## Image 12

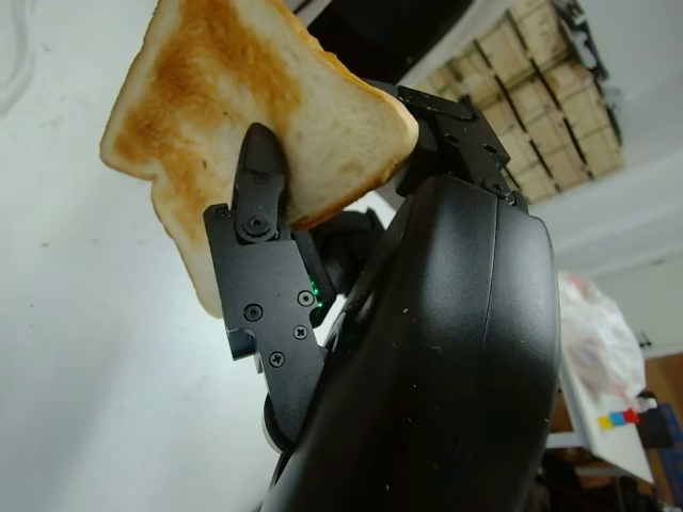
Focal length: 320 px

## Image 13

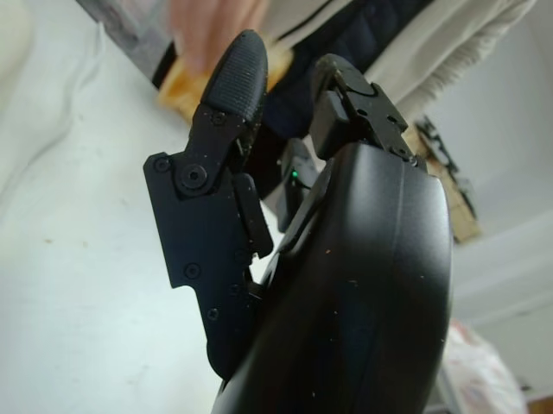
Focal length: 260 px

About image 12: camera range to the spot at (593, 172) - 258.4 cm
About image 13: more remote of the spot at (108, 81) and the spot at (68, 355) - the spot at (108, 81)
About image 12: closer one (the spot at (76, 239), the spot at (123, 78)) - the spot at (76, 239)
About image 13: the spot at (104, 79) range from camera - 36.7 cm
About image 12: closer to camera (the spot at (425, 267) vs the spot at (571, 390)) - the spot at (425, 267)
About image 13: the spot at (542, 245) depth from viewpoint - 254.4 cm
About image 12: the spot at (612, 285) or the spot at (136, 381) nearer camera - the spot at (136, 381)
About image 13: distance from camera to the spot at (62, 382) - 17.7 cm
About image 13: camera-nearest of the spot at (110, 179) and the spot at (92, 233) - the spot at (92, 233)
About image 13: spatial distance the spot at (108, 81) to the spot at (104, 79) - 0.5 cm
